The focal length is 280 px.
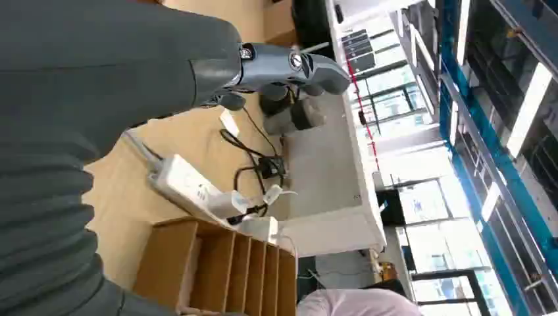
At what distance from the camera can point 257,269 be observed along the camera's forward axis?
1.592 ft

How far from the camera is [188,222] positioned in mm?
391
